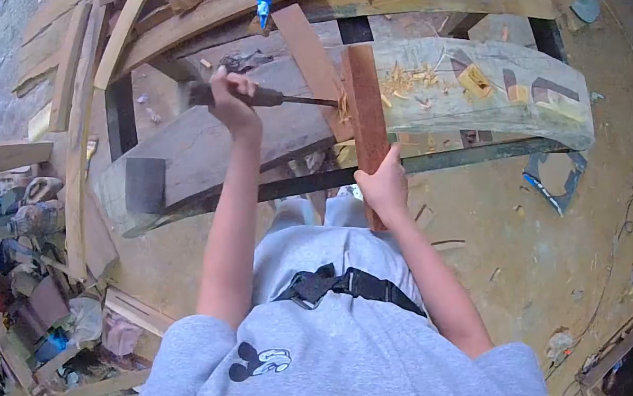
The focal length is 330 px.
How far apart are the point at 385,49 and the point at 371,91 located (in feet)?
0.410

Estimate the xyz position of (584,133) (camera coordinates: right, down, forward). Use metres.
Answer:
(0.605, -0.157, 0.544)

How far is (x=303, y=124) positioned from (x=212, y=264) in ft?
0.883

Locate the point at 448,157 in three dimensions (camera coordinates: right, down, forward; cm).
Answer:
(26.3, -8.3, 61.2)

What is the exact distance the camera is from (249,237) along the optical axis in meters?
0.396

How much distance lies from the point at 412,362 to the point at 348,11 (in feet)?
2.005

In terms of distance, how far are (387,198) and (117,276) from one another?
1.339 metres

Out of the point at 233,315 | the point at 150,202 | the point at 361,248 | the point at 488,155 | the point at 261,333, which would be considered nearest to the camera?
the point at 261,333

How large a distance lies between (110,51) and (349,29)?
0.508 m

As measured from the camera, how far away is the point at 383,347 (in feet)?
0.812

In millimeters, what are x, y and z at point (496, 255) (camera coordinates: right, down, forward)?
(796, 244, 1268)

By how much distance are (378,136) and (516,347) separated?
34.6cm

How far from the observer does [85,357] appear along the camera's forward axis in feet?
3.878

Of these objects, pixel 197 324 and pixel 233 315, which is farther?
pixel 233 315

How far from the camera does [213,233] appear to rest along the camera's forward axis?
37.7 cm

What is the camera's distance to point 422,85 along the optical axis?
0.520 m

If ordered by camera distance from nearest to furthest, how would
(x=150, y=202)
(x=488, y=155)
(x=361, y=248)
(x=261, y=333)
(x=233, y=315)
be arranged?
(x=261, y=333)
(x=233, y=315)
(x=361, y=248)
(x=150, y=202)
(x=488, y=155)

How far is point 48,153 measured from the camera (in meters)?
1.218

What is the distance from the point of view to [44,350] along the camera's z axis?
2.884 ft

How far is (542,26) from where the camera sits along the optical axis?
0.615 metres

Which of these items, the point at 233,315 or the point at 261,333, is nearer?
the point at 261,333

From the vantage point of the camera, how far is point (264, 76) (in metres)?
0.509
